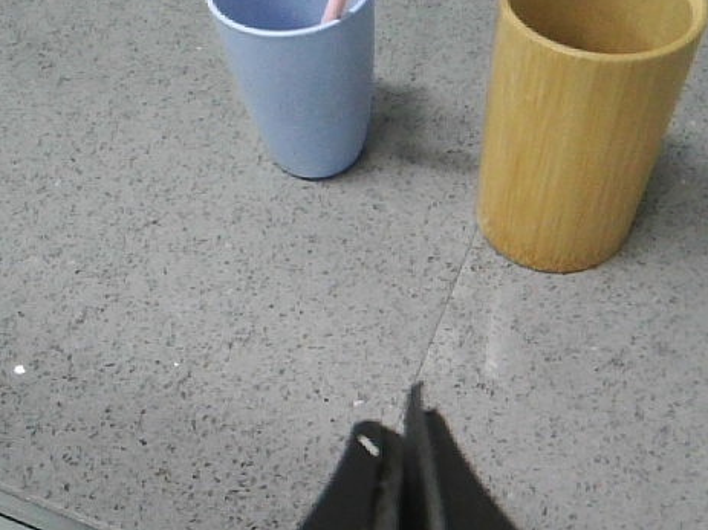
Q1. closer one? pixel 115,416 / pixel 276,190
Return JSON.
A1. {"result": "pixel 115,416"}

Q2. how far between pixel 276,190 and pixel 435,16
Report lengths in m. No need to be exact. Return JSON.
A2. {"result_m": 0.18}

Q3. What's the distance to pixel 94,347 from the camera position? Report lengths in m. No need to be exact. Return JSON.
A3. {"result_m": 0.37}

Q4. Please identify which of pixel 184,6 and pixel 320,266 is nearest the camera. Return JSON.
A4. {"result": "pixel 320,266"}

Q5. Estimate the camera's range to pixel 705,11. Report lengths in m. No need to be exact. Return JSON.
A5. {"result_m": 0.28}

Q6. What's the depth to pixel 435,16? Report lengths in m. No need to be exact. Return JSON.
A6. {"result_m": 0.51}

